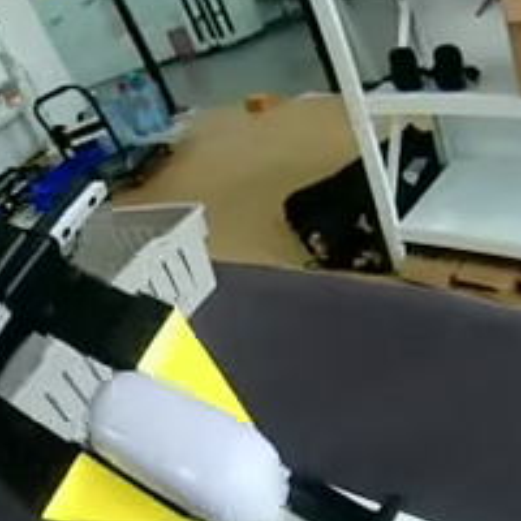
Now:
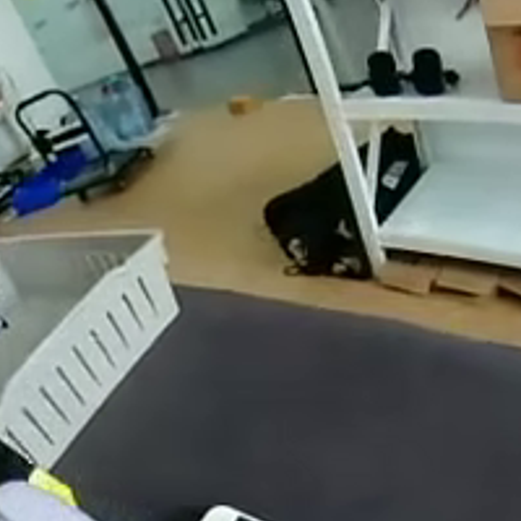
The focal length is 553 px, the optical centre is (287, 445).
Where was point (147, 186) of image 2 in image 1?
[165, 181]
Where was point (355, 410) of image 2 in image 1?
[402, 374]
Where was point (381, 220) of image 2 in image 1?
[402, 214]
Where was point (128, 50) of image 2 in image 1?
[145, 47]
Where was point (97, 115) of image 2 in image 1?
[115, 112]
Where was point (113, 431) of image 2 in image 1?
hidden
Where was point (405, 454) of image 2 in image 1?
[453, 415]
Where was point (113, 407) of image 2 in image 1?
hidden
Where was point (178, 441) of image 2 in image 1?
hidden
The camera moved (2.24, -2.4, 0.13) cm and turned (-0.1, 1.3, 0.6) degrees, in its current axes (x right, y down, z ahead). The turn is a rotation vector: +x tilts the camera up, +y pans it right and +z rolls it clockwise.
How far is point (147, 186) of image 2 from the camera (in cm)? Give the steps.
In image 1: (165, 181)
Lens distortion: too large to triangulate
Estimated depth ≈ 282.2 cm
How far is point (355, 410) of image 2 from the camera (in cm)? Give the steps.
In image 1: (402, 374)
Lens distortion: small
Corrected for the turn = (402, 374) rotated by (0.1, -1.3, -0.6) degrees = (388, 372)
Parallax in y = 372 - 410 = -38 px
Pixels from centre = 372 - 445 = -73 px
Depth = (focal length × move down - pixels from centre × move ahead) / parallax = (553 × (-2.4) - (-73) × 0.13) / (-38) = (-1327.2 - (-9.49)) / (-38) = -1317.71 / (-38) = 34.7 cm
